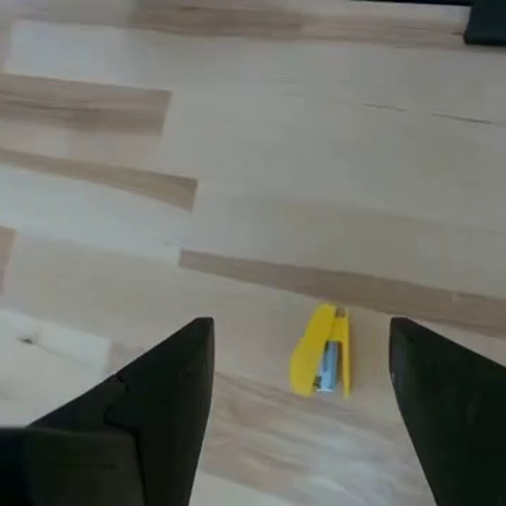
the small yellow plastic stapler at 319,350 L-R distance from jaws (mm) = 13 to the right
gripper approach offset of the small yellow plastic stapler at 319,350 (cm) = 6.7
